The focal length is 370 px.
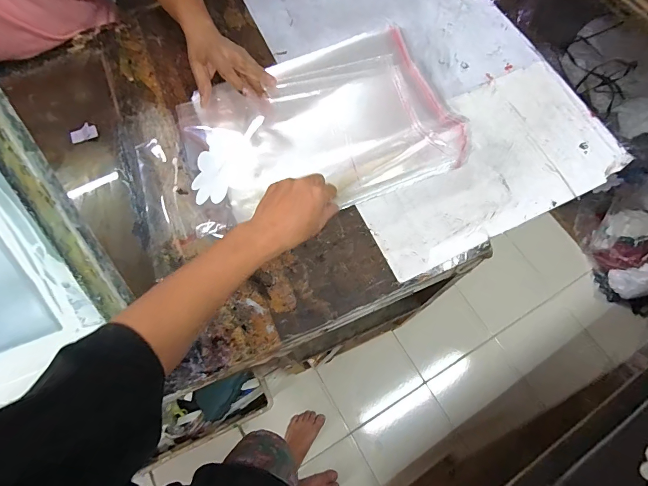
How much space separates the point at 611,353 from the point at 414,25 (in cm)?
132.6

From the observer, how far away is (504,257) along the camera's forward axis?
1432 mm

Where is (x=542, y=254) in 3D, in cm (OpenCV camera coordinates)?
(84.4, 4.5, 139.1)

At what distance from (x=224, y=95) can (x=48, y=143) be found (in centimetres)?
46.6

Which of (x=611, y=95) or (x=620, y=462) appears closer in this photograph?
(x=620, y=462)

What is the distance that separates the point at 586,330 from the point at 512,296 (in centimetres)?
28.4

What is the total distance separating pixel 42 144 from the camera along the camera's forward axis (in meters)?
0.800

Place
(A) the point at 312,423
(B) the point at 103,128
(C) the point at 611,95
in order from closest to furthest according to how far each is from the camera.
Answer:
(B) the point at 103,128
(A) the point at 312,423
(C) the point at 611,95

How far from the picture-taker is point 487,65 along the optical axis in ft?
2.310

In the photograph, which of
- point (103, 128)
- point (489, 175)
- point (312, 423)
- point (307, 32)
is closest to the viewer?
point (489, 175)

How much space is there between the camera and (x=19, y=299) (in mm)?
450

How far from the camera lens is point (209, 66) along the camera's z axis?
605 mm

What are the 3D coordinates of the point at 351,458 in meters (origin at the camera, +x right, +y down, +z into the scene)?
(0.091, 0.710, 1.203)

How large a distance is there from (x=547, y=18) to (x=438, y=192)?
5.455 ft

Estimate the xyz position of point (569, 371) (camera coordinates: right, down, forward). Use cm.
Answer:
(91.2, 47.6, 133.6)

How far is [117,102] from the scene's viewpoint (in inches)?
27.69

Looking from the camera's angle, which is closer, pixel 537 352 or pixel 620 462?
pixel 620 462

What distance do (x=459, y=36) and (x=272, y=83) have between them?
0.408 metres

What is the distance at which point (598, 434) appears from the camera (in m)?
0.779

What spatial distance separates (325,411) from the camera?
1.246 metres

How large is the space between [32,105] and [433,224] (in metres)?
0.828

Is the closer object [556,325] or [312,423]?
[312,423]

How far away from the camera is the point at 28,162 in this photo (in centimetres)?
38.1
